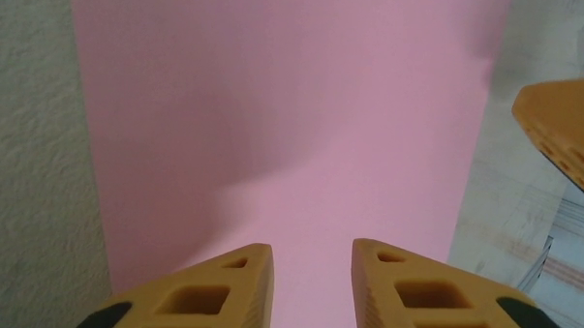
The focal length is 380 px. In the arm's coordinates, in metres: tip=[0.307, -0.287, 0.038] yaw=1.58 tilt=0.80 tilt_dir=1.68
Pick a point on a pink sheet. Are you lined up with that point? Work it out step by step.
Pink sheet: at (287, 47)
Where the gripper would land if lowered straight down: (256, 219)
Offset right in the picture ≈ 0.011 m
Offset up in the picture ≈ 0.048 m
Picture right, in the arm's axes = (cos(yaw), sin(yaw)) = (cos(1.58), sin(1.58)) = (-0.009, 1.000)
Picture up, in the arm's axes = (-sin(yaw), cos(yaw)) = (-1.000, -0.009)
Move = offset right · picture right + offset up · picture up = 0.011 · (-0.009, 1.000) + 0.048 · (-1.000, -0.009) = (-0.048, 0.011) m
Target = tip + move = (0.307, -0.287) + (-0.048, 0.011) = (0.259, -0.276) m
Length of the move = √((-0.048)² + 0.011²) = 0.049 m
Lined up (within 0.02 m)? 0.049 ≥ 0.02, so no
